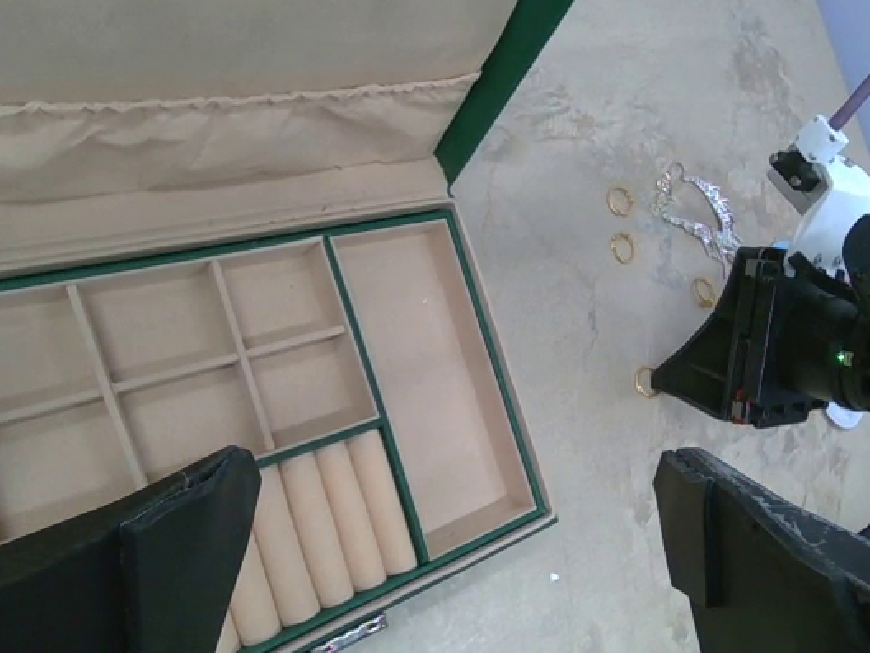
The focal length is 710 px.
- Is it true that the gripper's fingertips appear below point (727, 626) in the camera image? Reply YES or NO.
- NO
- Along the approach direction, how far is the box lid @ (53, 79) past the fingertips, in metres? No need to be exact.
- 0.11 metres
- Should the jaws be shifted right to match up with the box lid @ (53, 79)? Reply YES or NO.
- NO
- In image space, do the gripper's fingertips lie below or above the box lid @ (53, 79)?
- below
